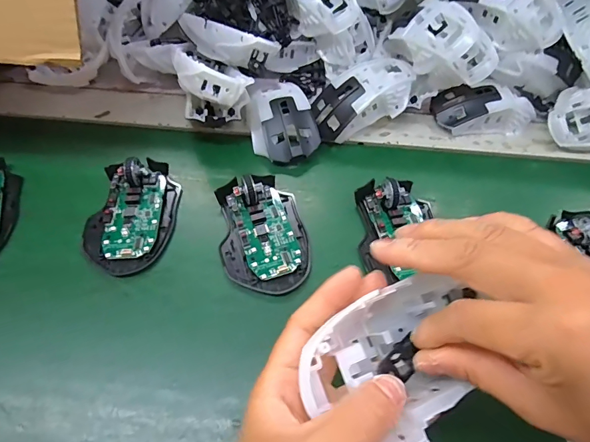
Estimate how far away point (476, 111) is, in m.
0.39
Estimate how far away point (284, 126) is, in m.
0.37
